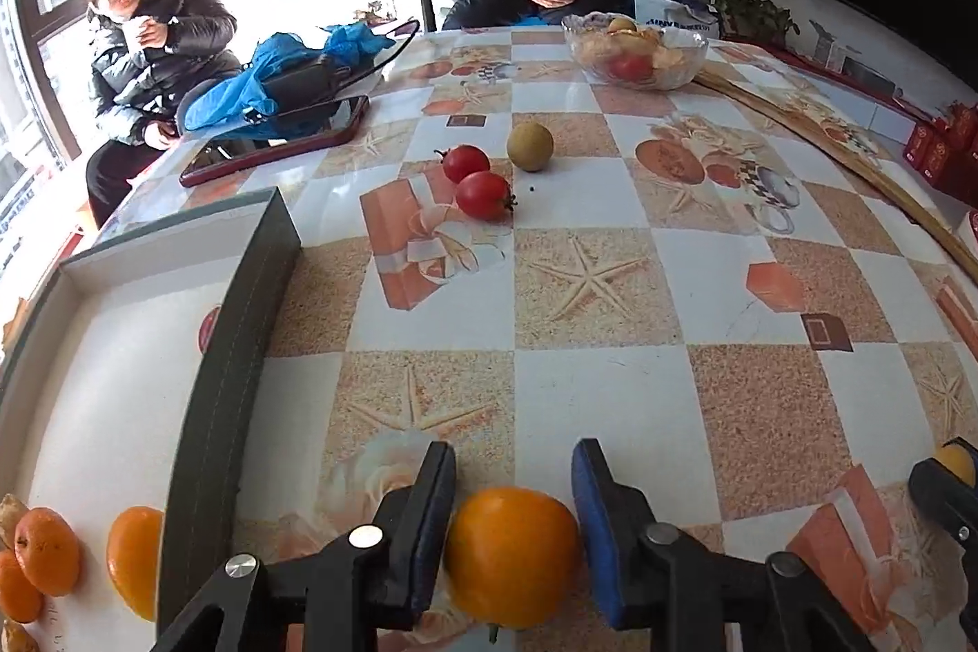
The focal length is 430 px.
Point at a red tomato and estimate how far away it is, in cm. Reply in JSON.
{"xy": [485, 195], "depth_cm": 17.8}
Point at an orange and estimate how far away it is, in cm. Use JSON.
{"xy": [512, 545], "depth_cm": 8.4}
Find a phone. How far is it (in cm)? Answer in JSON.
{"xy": [247, 146], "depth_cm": 25.6}
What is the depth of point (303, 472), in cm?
12.6
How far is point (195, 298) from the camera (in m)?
0.17
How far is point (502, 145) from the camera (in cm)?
23.2
